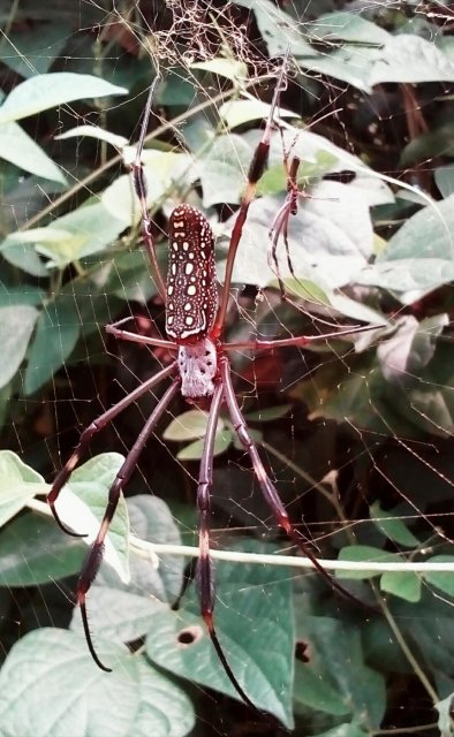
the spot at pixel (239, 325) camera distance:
22.6 cm
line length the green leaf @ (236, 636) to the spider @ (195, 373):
5.0 cm
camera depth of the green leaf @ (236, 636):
21.6 cm
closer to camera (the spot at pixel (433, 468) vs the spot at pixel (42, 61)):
The spot at pixel (433, 468)
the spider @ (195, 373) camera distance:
21.0 cm
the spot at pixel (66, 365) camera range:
24.4 cm
